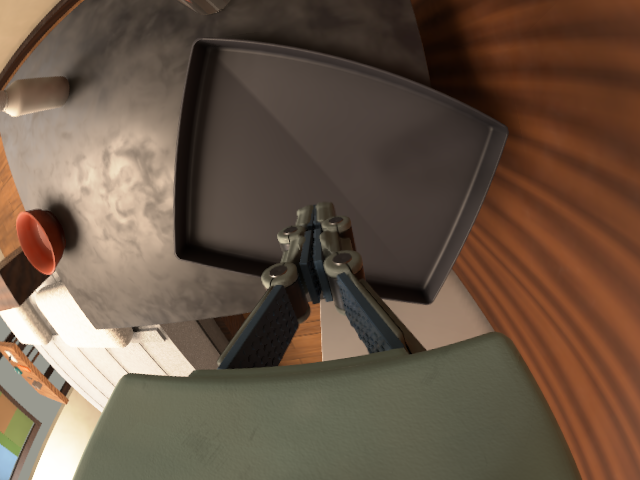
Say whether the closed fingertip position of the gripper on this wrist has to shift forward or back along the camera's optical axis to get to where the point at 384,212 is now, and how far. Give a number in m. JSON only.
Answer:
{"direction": "forward", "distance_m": 0.100}

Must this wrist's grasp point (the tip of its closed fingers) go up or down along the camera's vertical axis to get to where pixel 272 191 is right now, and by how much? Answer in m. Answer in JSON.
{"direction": "up", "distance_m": 0.042}

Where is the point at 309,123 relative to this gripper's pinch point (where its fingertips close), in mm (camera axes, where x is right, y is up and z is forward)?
(-9, 100, 57)

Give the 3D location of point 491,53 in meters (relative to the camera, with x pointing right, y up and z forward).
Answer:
(0.258, 0.280, 0.277)

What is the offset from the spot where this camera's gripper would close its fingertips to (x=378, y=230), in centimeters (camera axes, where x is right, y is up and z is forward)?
(6.3, 0.5, 11.0)

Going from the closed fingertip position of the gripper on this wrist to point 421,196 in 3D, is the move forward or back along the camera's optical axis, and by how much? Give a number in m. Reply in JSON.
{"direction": "forward", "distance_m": 0.093}

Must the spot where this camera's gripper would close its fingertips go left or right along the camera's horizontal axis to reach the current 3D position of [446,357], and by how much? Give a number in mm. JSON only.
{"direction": "right", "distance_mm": 23}

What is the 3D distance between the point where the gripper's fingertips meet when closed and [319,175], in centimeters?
9.8

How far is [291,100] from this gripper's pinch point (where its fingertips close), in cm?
13.0

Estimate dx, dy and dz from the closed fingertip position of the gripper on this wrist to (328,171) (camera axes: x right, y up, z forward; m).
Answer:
(0.009, 0.059, 0.079)

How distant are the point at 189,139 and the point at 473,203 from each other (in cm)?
29.4

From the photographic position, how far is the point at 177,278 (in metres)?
0.308

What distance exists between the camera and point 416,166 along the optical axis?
0.248 meters

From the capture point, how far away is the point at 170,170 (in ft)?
0.800

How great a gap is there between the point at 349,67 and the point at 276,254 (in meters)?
0.202

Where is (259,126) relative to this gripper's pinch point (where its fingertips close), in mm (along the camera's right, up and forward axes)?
(-55, 98, 57)

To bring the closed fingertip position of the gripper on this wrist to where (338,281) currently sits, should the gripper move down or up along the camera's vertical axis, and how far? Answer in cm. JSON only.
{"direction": "down", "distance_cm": 2.1}

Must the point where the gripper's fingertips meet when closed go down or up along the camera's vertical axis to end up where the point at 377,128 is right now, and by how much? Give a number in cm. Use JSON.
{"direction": "up", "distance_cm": 9.8}

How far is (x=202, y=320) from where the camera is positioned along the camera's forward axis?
1.259m

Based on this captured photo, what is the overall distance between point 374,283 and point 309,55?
249 millimetres
